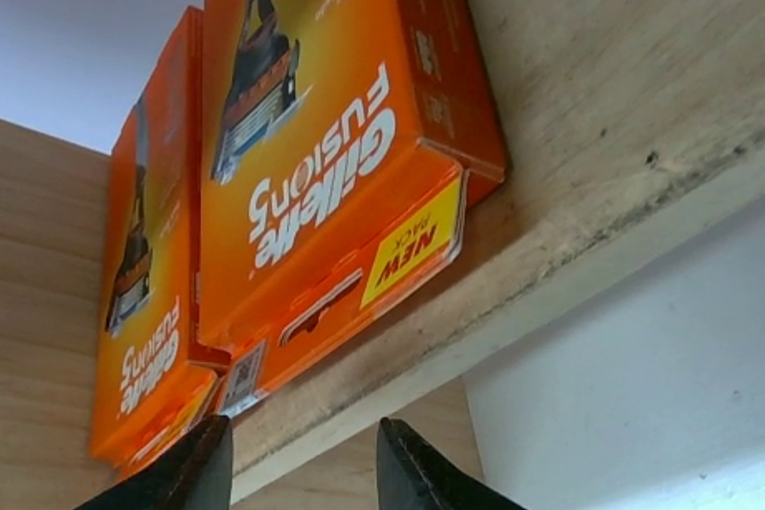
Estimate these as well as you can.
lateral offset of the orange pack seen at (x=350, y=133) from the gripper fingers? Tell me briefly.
13 mm right or so.
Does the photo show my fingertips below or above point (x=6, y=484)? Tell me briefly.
In the photo, the fingertips are above point (x=6, y=484).
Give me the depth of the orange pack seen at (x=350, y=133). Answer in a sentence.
It's roughly 148 mm from the lens.
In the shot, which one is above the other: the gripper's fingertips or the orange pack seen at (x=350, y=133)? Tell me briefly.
The orange pack seen at (x=350, y=133) appears above the gripper's fingertips in the shot.
